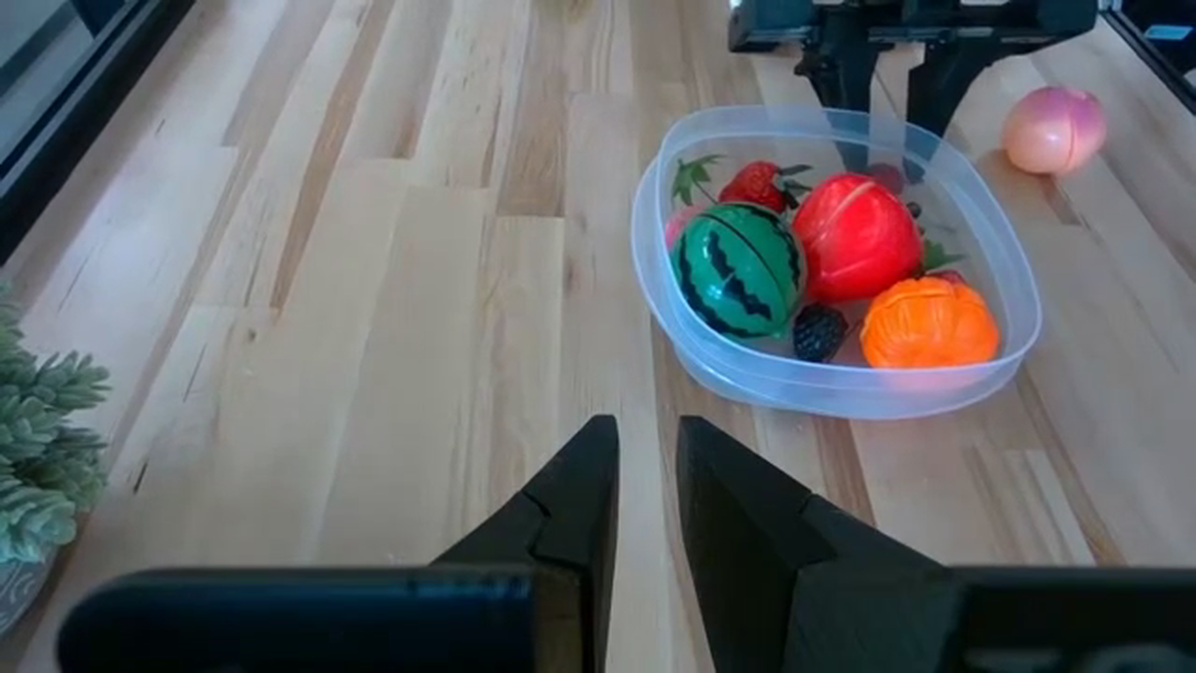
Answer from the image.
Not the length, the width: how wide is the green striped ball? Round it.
0.05 m.
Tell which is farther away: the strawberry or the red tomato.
The strawberry.
